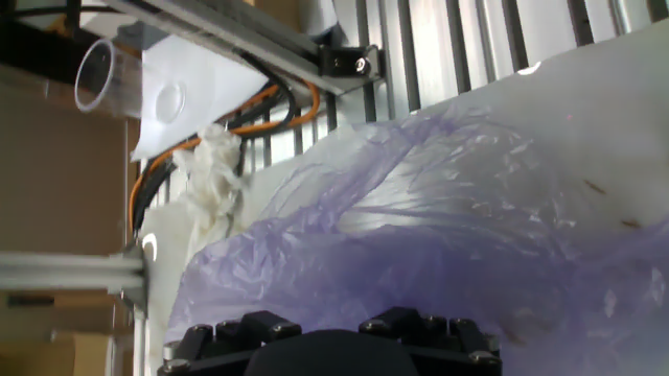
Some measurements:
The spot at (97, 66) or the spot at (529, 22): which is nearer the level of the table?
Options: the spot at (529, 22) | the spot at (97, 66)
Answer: the spot at (529, 22)
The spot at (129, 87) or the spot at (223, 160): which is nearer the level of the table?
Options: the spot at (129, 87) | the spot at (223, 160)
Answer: the spot at (223, 160)
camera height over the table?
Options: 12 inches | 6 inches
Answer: 12 inches
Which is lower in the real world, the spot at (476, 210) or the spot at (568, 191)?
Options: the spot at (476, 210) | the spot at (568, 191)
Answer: the spot at (568, 191)
